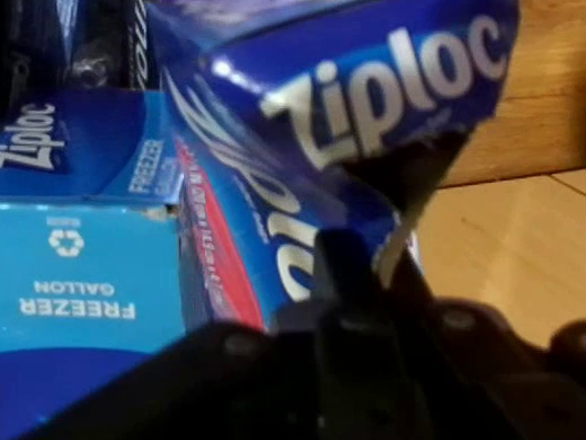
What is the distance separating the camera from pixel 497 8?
0.482 feet

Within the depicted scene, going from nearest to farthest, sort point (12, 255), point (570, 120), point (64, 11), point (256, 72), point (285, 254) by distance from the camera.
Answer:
point (256, 72), point (285, 254), point (12, 255), point (64, 11), point (570, 120)

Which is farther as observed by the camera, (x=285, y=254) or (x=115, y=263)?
(x=115, y=263)

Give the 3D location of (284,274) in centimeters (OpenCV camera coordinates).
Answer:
(-0.2, 1.1, 16.2)

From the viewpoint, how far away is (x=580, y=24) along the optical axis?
1124mm

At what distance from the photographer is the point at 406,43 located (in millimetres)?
139

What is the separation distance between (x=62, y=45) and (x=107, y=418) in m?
0.304

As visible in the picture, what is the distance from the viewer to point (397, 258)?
15.3cm

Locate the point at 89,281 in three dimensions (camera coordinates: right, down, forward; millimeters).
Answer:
(-73, 22, 289)

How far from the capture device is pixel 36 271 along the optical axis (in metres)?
0.288

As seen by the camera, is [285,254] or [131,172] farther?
[131,172]

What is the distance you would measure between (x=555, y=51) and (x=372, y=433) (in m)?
1.112

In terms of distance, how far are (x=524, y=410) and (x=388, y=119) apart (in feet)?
0.184

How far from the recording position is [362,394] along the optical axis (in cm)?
10.4

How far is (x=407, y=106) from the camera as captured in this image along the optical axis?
0.463 feet

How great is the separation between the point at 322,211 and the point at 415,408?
0.055 m

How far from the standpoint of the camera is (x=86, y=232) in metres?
0.280

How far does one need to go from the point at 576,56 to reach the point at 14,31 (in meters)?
0.922

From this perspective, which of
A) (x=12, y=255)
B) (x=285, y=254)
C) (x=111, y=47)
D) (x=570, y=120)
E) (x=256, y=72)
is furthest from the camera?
(x=570, y=120)

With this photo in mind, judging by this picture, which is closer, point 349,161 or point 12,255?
point 349,161

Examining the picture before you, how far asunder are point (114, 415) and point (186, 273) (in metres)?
0.190

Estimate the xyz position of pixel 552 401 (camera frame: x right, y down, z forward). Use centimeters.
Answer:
(3.1, 2.2, 10.5)

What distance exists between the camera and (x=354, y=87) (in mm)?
137
